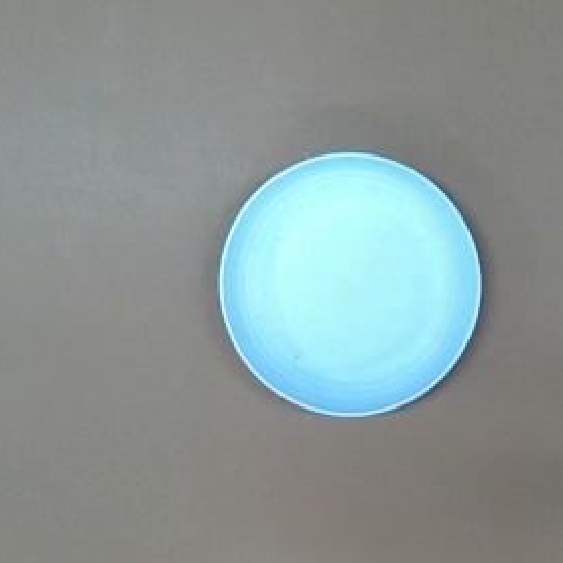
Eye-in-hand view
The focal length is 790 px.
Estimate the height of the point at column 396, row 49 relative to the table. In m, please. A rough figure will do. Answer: ~0.00 m.
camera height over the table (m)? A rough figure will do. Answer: ~0.62 m.
